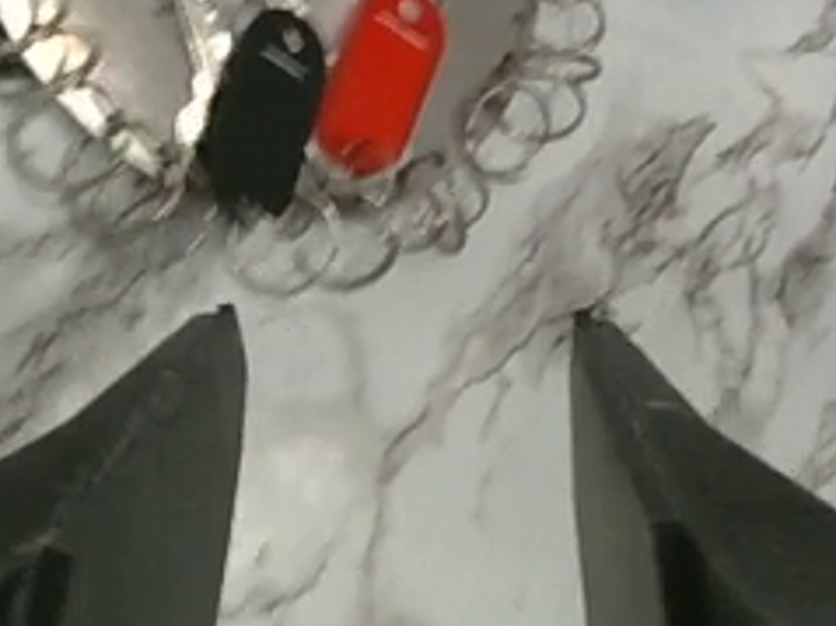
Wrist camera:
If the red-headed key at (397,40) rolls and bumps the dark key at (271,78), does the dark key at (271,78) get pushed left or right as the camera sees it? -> Left.
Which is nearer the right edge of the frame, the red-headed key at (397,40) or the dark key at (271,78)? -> The red-headed key.
